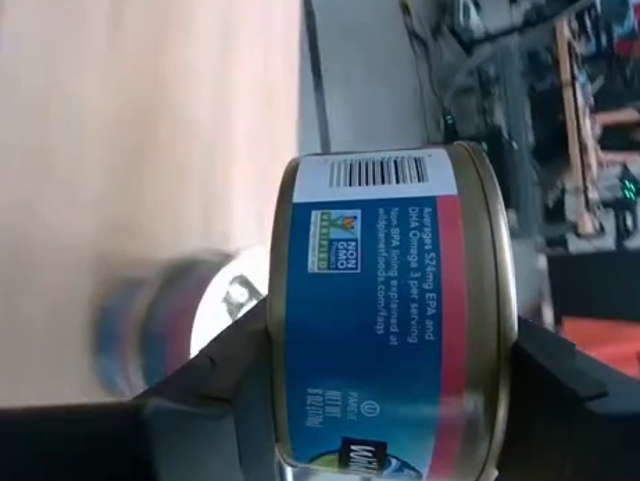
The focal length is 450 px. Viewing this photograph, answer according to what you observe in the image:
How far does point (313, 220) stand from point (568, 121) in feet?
10.615

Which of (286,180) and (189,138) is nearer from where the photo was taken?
(286,180)

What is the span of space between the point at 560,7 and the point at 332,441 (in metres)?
3.711

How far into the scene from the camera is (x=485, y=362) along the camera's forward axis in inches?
3.04

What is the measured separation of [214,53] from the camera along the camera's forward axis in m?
0.289

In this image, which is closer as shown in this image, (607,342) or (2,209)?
(2,209)

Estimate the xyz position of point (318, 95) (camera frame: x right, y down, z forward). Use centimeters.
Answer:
(-0.5, -64.5, 199.0)

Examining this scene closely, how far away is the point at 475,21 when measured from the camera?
322.5 cm

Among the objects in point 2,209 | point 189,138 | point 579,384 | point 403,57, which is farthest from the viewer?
point 403,57

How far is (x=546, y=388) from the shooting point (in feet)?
0.217

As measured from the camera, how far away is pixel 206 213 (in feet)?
0.902

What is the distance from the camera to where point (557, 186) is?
2828 millimetres

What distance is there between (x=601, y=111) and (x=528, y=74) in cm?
66.9

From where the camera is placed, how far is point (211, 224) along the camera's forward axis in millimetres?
277

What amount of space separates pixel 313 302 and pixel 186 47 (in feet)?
0.795

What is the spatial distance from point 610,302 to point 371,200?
14.135ft

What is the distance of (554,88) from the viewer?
292.1 cm

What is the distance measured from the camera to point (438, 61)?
122.59 inches

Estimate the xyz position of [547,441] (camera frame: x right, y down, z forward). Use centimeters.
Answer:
(3.4, 3.0, 6.6)

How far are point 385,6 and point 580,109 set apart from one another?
4.645 feet

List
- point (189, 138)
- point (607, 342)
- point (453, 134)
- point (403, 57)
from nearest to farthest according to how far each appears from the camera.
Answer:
1. point (189, 138)
2. point (403, 57)
3. point (453, 134)
4. point (607, 342)

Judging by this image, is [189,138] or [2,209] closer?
[2,209]

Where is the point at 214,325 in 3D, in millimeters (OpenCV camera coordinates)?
(-40, 32, 172)
